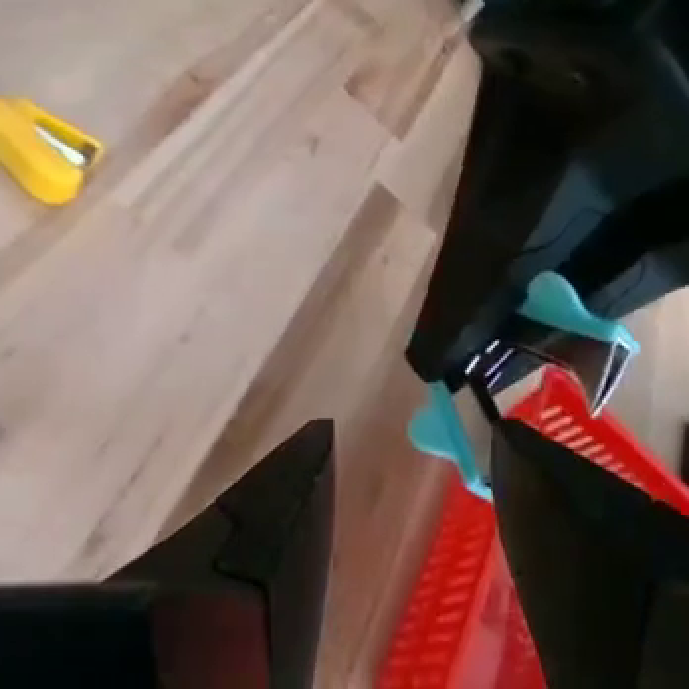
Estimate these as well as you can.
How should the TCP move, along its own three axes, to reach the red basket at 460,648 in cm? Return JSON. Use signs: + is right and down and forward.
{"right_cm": 2.0, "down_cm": 10.5, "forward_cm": 5.5}
